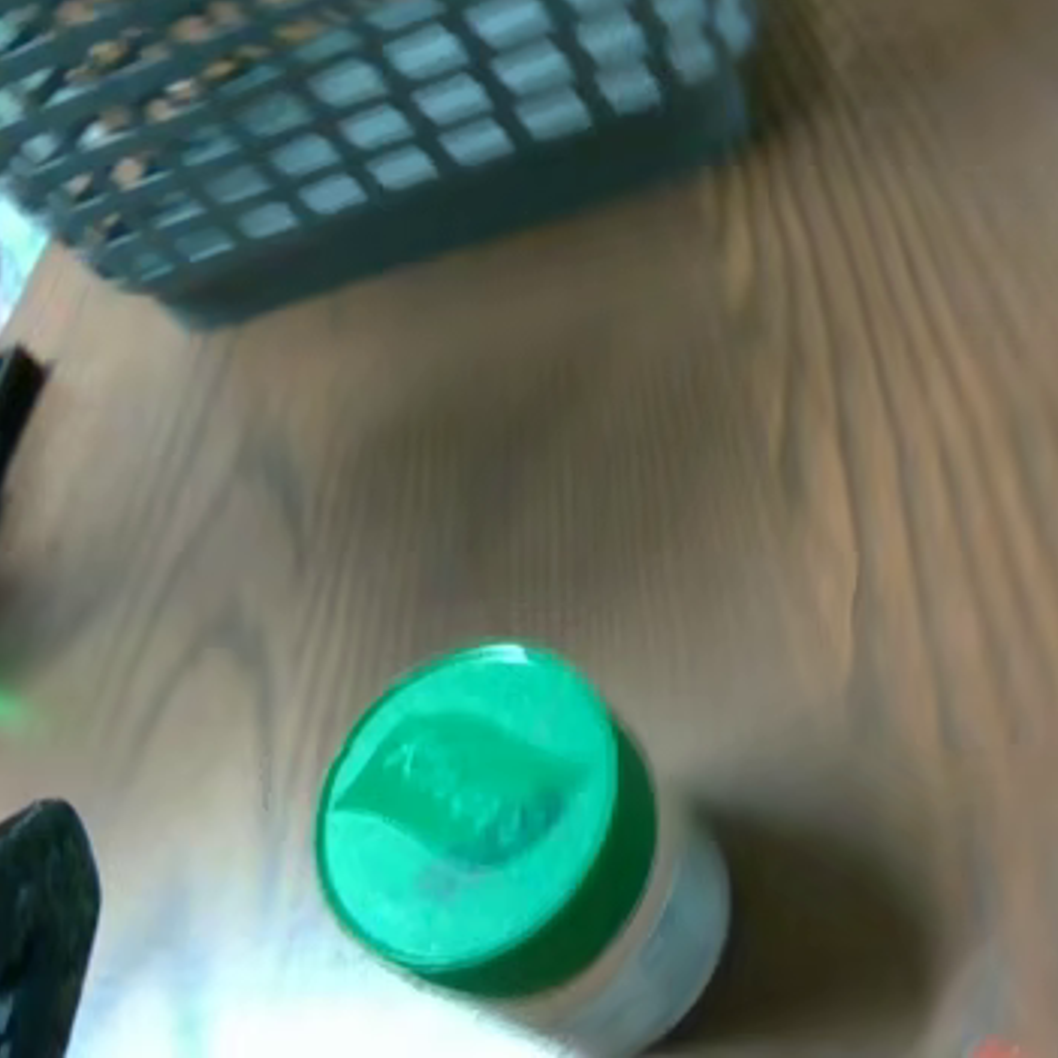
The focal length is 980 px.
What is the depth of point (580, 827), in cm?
17.5
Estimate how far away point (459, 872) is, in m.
0.177
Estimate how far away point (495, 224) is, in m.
0.454
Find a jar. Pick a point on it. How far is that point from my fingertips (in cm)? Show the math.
Where the fingertips would meet: pixel (564, 870), depth ~ 9.5 cm
Jar: pixel (525, 878), depth ~ 17.2 cm
Ahead = object depth - fingertip depth = 17.2 - 9.5 = 7.7 cm
Right of the fingertips ~ -0.7 cm
Down from the fingertips ~ 3.0 cm
Straight-line distance = sqrt(ahead**2 + right**2 + down**2) = sqrt(7.7**2 + (-0.7)**2 + 3.0**2) = 8.3 cm
